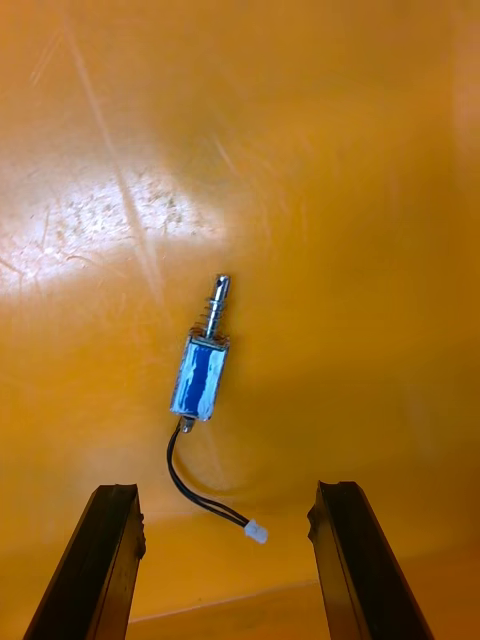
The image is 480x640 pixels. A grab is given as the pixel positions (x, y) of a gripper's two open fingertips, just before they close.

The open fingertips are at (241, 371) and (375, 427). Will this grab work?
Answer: No

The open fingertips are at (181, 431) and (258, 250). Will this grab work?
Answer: Yes

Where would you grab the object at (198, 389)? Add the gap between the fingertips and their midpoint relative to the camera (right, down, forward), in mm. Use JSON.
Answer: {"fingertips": [[158, 329], [257, 354]], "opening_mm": 38, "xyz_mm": [-8, 12, 149]}

